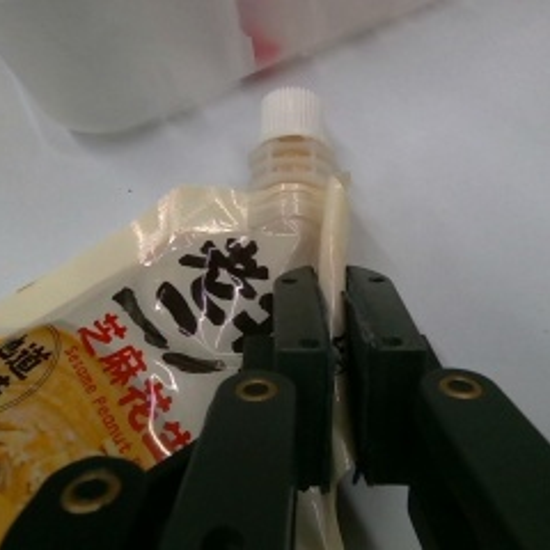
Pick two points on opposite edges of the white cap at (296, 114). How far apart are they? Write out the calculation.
Physical span ≈ 1.4 cm
Edges: (260, 114), (319, 114)
Span in pixels = 319 - 260 = 59 px
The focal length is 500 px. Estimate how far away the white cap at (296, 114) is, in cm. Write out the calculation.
Depth = focal length * physical span / span in pixels = 500 * 1.4 / 59 = 11.9 cm
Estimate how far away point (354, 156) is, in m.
0.141
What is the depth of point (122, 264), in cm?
11.7
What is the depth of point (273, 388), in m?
0.067
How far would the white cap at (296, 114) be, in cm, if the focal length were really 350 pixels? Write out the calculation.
Depth = focal length * physical span / span in pixels = 350 * 1.4 / 59 = 8.3 cm
